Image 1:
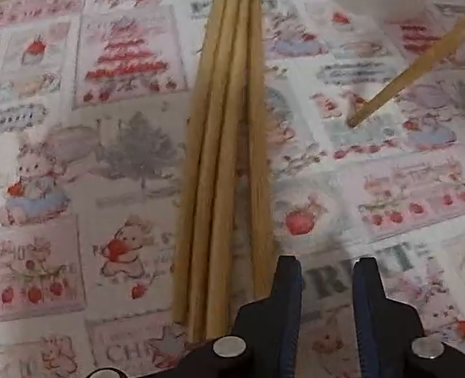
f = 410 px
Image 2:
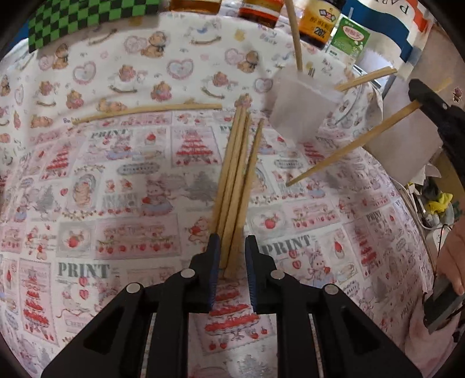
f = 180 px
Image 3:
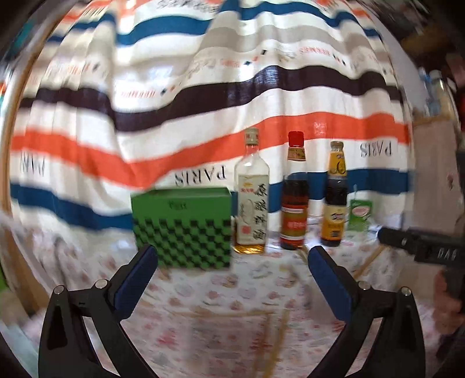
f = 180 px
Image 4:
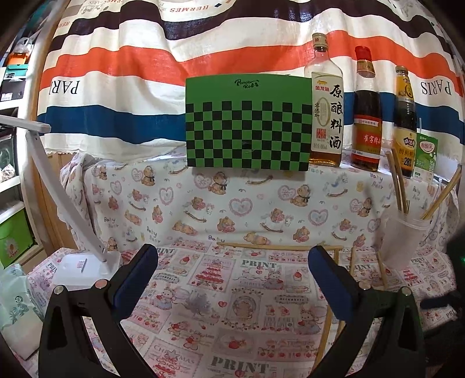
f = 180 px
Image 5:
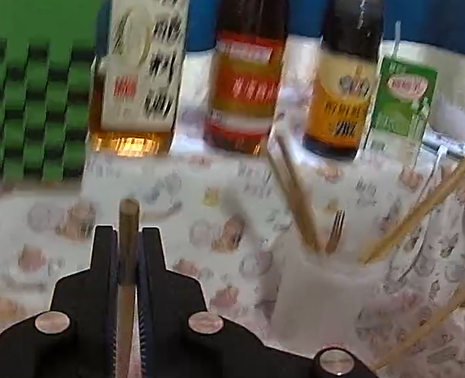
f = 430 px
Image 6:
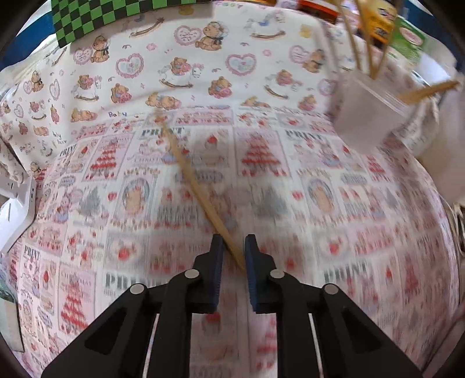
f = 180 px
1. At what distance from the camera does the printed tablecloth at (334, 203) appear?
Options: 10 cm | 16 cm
16 cm
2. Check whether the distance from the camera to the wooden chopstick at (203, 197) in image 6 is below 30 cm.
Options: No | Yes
Yes
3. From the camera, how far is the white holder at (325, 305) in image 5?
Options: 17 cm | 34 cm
34 cm
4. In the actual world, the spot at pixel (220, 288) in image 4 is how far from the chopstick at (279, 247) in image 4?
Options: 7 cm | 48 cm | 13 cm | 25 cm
13 cm
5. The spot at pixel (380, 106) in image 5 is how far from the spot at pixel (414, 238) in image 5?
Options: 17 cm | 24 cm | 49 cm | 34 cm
17 cm
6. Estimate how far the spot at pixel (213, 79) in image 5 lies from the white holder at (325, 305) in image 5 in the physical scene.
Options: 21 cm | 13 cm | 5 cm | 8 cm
21 cm
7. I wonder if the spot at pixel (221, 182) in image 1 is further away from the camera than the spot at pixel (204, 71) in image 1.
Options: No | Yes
No
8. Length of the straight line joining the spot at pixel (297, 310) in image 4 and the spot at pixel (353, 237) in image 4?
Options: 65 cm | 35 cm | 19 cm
19 cm
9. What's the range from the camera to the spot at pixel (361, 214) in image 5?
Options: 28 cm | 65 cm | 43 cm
43 cm
